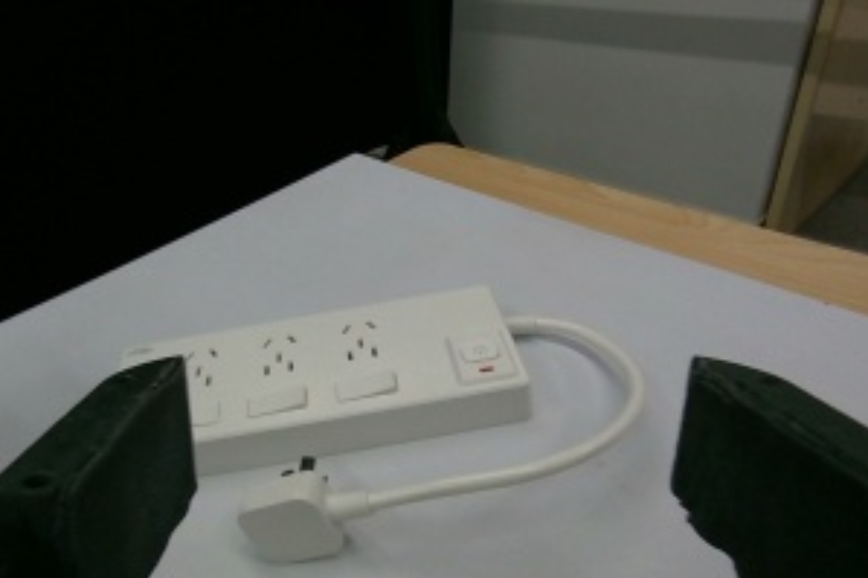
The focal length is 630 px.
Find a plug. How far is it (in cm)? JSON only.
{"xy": [288, 518], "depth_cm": 24.7}
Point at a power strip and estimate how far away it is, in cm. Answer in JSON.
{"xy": [396, 370], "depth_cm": 31.3}
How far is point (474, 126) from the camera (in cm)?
167.6
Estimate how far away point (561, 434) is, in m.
0.30
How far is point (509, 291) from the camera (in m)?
0.39
